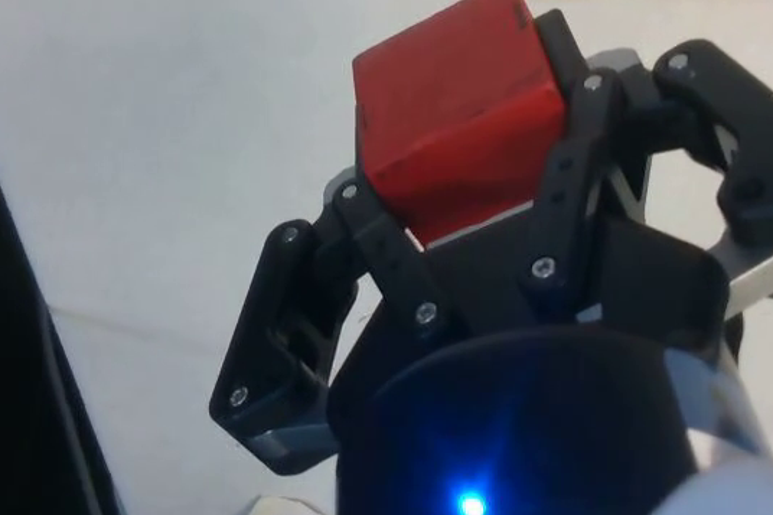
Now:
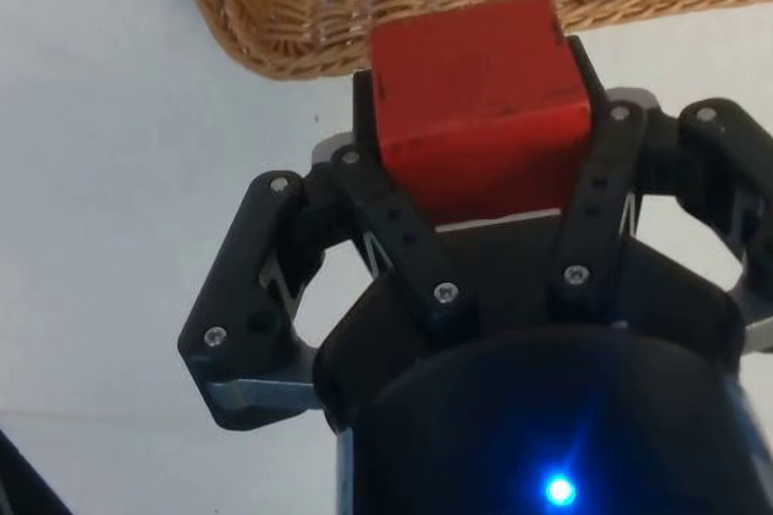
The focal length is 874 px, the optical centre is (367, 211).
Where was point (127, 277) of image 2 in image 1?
[237, 187]
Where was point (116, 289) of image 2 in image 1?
[222, 197]
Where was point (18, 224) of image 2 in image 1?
[152, 112]
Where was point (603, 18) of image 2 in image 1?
out of view
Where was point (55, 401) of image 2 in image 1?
[119, 308]
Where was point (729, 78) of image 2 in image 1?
out of view
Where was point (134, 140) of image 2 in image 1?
[296, 44]
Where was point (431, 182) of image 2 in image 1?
moved
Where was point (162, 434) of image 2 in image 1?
[211, 360]
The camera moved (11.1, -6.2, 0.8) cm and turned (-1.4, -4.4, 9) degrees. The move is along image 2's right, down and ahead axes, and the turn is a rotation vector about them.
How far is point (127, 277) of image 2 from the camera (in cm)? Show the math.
In image 1: (237, 187)
Lens distortion: small
Corrected for the turn = (237, 187) rotated by (1.4, 4.4, -9) degrees = (301, 181)
Disparity in x = 301 - 127 = 174 px
Pixels from centre = 301 - 367 = -66 px
Depth = (focal length * move right - pixels from centre * move ahead) / disparity = (874 * 11.1 - (-66) * 0.8) / 174 = (9701.4 - (-52.8)) / 174 = 9754.2 / 174 = 56.1 cm
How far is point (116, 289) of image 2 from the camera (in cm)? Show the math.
In image 1: (222, 197)
Lens distortion: small
Corrected for the turn = (222, 197) rotated by (1.4, 4.4, -9) degrees = (288, 193)
Disparity in x = 288 - 116 = 172 px
Pixels from centre = 288 - 367 = -79 px
Depth = (focal length * move right - pixels from centre * move ahead) / disparity = (874 * 11.1 - (-79) * 0.8) / 172 = (9701.4 - (-63.2)) / 172 = 9764.6 / 172 = 56.8 cm
